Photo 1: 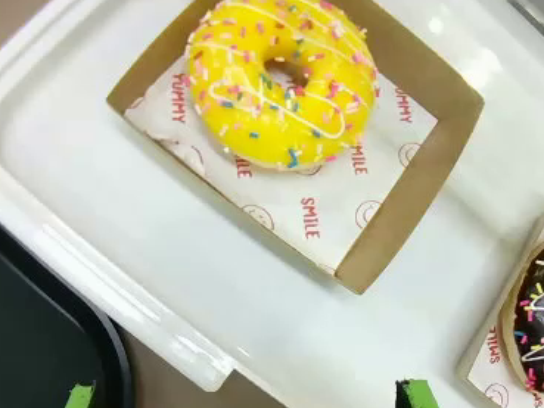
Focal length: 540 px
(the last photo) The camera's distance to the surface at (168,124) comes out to 0.248 meters.
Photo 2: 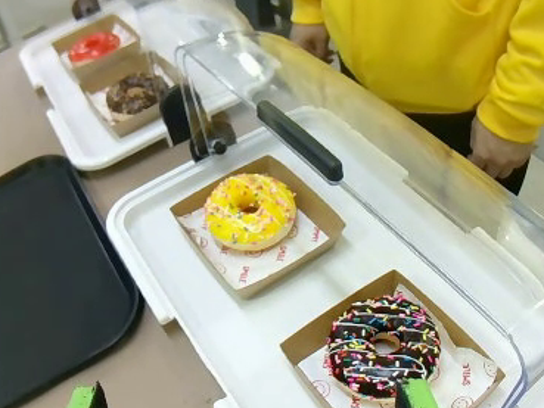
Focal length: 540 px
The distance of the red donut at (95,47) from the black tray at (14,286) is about 0.467 meters.
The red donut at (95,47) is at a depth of 0.875 meters.
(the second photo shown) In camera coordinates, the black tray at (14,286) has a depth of 0.588 meters.
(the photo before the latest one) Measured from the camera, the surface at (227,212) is 0.244 meters away.
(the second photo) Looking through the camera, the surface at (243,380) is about 0.469 meters away.
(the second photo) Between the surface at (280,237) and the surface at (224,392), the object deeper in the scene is the surface at (280,237).
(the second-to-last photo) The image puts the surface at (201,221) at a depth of 0.242 meters.
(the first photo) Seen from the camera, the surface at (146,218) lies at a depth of 0.239 meters.
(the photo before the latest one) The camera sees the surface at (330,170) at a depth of 0.252 meters.
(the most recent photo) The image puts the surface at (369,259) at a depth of 0.531 meters.
